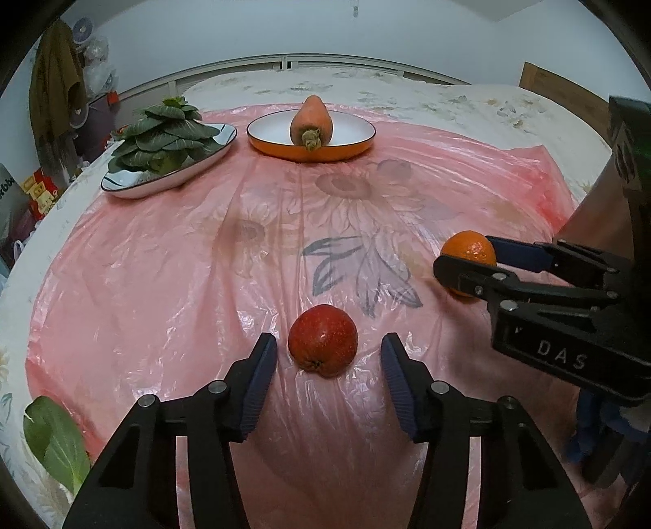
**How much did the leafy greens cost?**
Can't tell, a photo of the greens doesn't show what they cost.

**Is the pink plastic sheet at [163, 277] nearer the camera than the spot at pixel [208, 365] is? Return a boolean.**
False

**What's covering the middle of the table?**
A thin, wrinkled pink plastic sheet, see-through enough to show the floral pattern below.

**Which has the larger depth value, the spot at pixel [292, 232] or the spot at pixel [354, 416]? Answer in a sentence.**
Comparing how far the spot at pixel [292, 232] and the spot at pixel [354, 416] are from the camera, the farther is the spot at pixel [292, 232].

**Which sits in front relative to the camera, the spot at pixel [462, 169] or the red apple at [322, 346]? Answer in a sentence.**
Comparing the spot at pixel [462, 169] and the red apple at [322, 346], the smaller distance from the camera belongs to the red apple at [322, 346].

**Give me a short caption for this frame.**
Robot grippers over a table of produce

